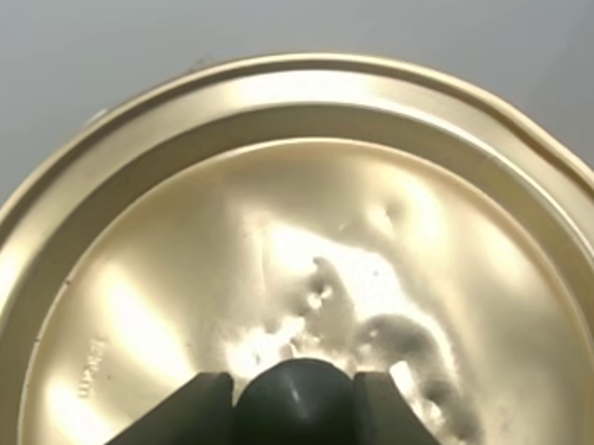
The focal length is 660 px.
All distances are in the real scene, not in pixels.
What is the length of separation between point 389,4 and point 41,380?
326mm

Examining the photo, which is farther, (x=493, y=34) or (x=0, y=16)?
(x=493, y=34)

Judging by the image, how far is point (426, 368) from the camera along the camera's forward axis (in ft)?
0.477

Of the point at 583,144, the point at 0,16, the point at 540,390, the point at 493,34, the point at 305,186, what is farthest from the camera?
the point at 583,144

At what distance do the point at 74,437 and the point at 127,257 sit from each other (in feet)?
0.140

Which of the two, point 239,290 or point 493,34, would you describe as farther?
point 493,34

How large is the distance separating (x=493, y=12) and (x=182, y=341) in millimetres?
365

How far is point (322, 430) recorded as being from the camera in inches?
4.70

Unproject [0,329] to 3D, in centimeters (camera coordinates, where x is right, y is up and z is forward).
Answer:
(-6.6, -2.4, 15.4)

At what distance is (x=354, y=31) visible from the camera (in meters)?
0.408

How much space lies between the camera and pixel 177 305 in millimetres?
157

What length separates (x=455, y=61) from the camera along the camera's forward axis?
0.441 m

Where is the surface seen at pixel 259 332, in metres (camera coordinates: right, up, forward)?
(-0.008, -0.025, 0.152)

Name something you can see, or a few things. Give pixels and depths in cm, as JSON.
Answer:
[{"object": "gold lid", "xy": [302, 322], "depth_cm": 15.2}]

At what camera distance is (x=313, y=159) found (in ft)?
0.538

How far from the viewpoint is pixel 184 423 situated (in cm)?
10.1

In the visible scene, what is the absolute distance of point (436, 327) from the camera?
14.8 centimetres

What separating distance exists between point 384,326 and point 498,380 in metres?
0.028
